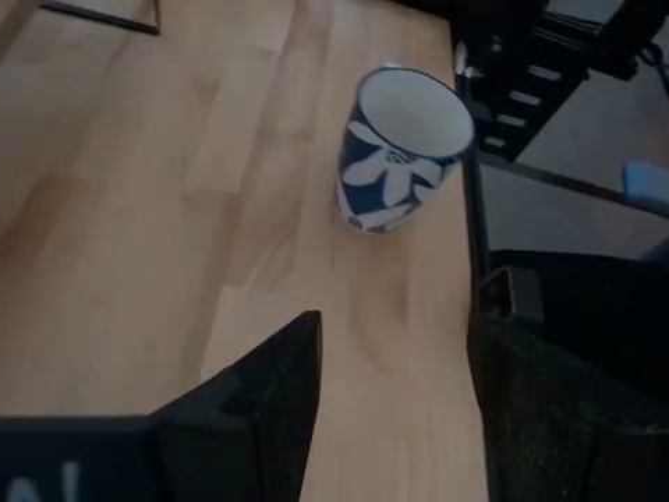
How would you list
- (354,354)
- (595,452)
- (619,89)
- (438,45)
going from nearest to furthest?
(595,452) → (354,354) → (438,45) → (619,89)

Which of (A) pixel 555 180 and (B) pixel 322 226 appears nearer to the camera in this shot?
(B) pixel 322 226

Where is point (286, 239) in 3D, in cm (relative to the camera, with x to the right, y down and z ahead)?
(-3.7, -0.9, 35.4)

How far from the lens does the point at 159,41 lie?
428 millimetres

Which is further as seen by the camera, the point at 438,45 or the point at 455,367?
the point at 438,45

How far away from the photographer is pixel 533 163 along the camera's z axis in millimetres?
2002

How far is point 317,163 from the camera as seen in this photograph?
40.2 centimetres

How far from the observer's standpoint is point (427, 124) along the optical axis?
32.6cm

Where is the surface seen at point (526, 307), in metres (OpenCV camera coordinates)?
(0.137, 0.040, 0.314)

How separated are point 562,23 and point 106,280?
0.689 meters

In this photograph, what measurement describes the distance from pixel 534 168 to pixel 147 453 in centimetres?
218.7

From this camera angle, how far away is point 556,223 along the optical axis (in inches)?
71.13

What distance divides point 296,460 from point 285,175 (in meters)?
0.323

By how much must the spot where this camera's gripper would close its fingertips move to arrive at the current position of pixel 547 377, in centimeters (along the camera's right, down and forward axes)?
(1.7, 0.0, -4.0)

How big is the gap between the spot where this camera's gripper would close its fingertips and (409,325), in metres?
0.242

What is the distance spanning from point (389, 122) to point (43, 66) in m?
0.285

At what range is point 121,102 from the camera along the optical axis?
0.379 m

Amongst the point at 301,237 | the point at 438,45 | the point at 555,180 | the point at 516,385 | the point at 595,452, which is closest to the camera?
the point at 595,452

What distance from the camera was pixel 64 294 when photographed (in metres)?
0.290

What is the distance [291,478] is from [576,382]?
0.050 metres

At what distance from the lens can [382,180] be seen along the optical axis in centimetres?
30.7

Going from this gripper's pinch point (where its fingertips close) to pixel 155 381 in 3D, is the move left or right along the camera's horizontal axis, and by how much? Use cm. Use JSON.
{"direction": "left", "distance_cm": 12.4}

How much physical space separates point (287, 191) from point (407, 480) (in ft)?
0.767

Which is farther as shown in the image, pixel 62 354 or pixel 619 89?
pixel 619 89

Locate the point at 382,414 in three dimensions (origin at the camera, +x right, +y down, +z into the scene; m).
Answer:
(0.033, 0.111, 0.304)

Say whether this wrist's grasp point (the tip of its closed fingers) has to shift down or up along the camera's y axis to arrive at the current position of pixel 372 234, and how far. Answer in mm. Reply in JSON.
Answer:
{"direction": "up", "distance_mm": 34}

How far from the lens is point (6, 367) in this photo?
262 mm
